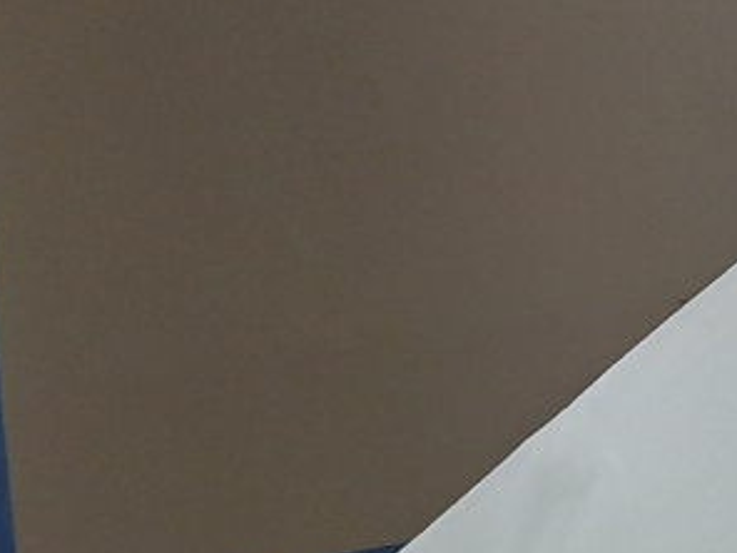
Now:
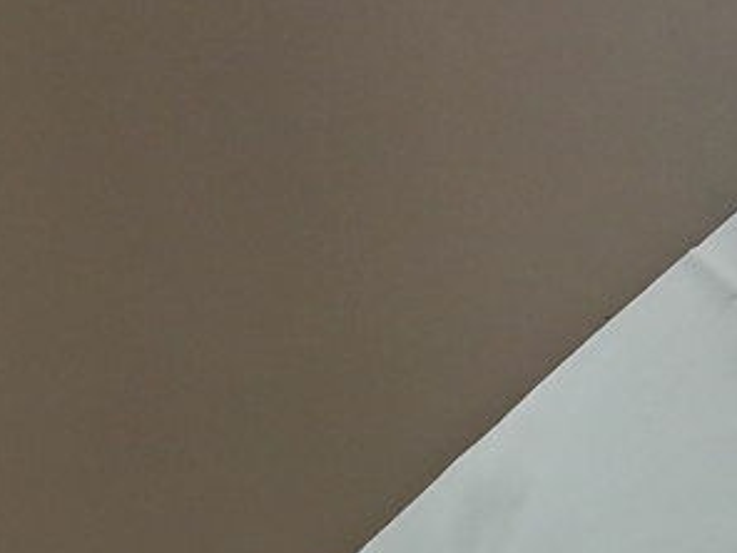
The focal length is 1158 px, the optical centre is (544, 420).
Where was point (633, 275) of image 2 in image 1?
[710, 258]
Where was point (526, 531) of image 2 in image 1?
[593, 516]
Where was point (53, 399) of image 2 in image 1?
[125, 365]
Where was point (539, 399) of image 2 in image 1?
[610, 382]
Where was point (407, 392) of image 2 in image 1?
[477, 370]
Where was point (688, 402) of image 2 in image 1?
out of view
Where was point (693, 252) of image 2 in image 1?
out of view
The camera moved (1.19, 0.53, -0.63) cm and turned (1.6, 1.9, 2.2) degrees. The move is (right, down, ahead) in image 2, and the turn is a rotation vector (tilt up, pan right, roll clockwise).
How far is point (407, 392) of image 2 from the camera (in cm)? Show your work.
Match in image 1: (477, 370)
Lens distortion: small
Without the rotation = (477, 370) rotated by (-1.6, -1.9, -2.2) degrees = (437, 406)
Parallax in x = 437 - 407 = 30 px
Pixels from centre = 437 - 544 = -107 px
Depth = (focal length * move right - pixels from centre * move ahead) / parallax = (1158 * 1.19 - (-107) * (-0.63)) / 30 = (1378.02 - 67.41) / 30 = 1310.61 / 30 = 43.7 cm
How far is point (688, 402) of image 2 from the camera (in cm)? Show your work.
Match in image 1: out of view, so can't triangulate
Estimated depth ~ 45.8 cm
